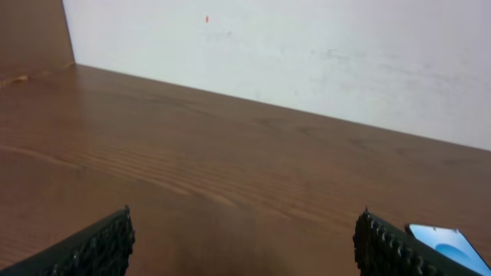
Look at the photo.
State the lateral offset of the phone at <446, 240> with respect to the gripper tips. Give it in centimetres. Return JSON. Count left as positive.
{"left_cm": -25.4}
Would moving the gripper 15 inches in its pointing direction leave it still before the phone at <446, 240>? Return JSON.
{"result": false}
